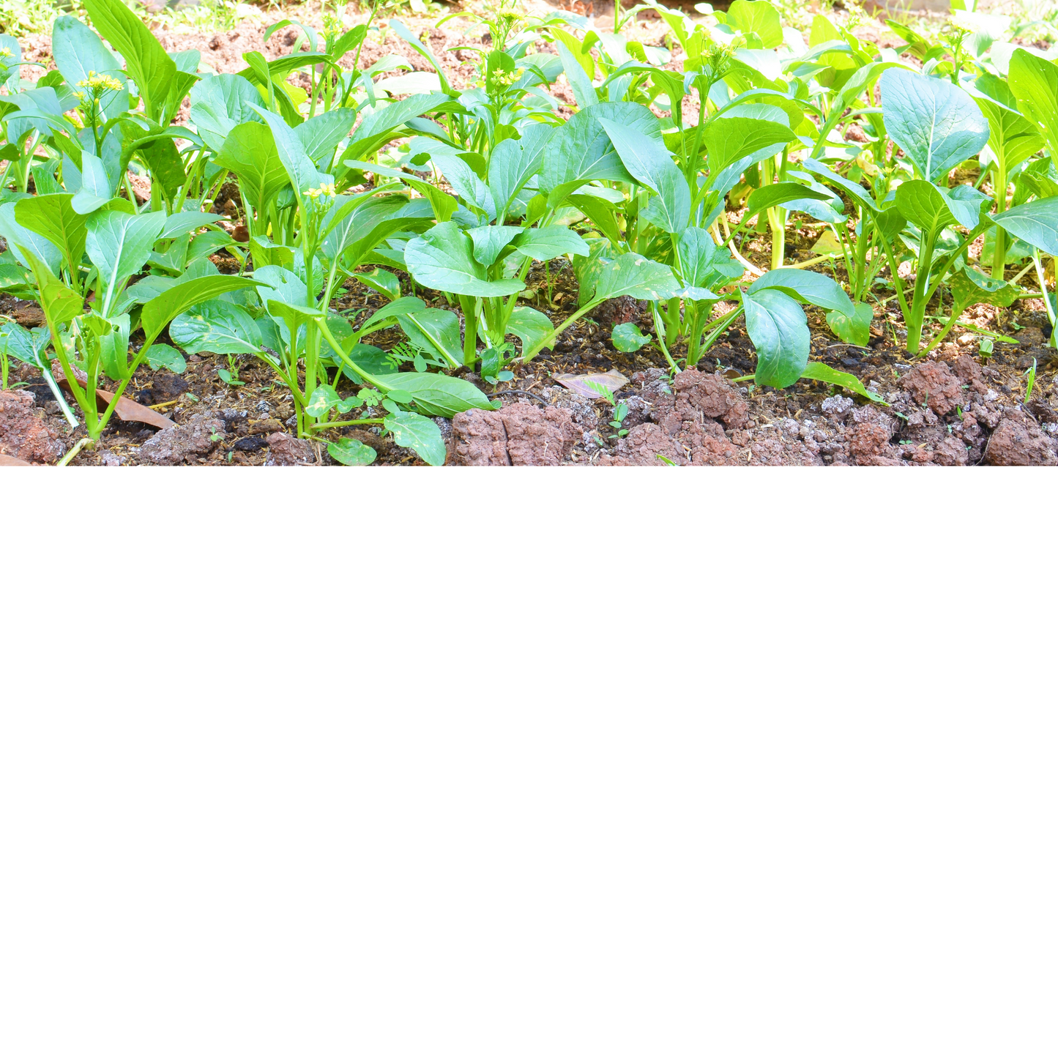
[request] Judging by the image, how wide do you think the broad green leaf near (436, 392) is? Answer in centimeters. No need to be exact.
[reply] 5 cm
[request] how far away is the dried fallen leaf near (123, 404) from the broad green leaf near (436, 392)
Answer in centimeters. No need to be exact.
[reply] 22 cm
